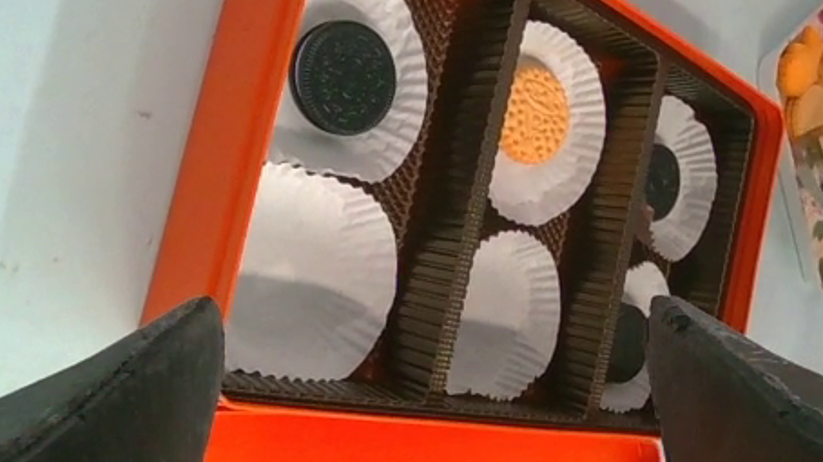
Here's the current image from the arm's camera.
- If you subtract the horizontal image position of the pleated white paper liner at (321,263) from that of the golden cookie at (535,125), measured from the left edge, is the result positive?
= yes
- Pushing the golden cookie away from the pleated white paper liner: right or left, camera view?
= right
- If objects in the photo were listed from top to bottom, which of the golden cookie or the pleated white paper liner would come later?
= the pleated white paper liner
